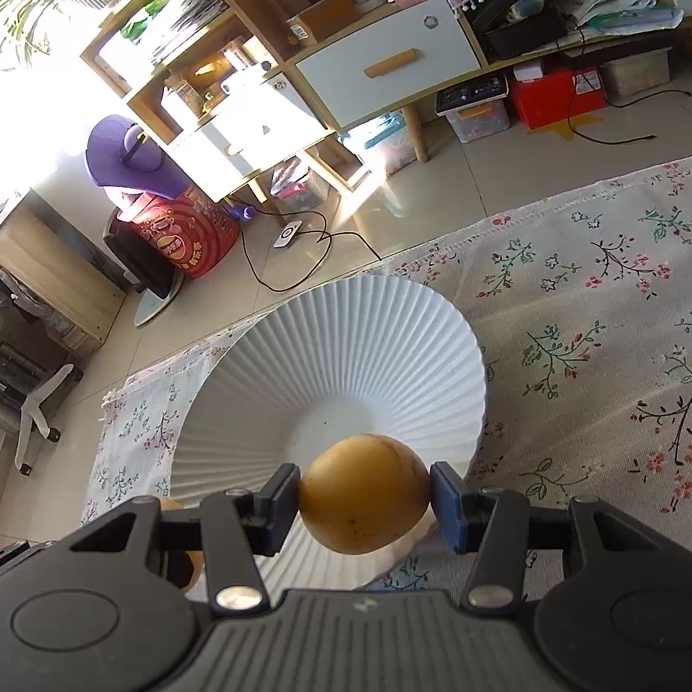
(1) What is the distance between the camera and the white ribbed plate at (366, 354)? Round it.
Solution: 27 cm
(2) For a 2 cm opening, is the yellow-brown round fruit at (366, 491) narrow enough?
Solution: nope
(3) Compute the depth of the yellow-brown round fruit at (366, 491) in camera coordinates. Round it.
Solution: 12 cm
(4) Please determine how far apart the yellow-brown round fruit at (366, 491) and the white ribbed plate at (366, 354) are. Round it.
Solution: 15 cm
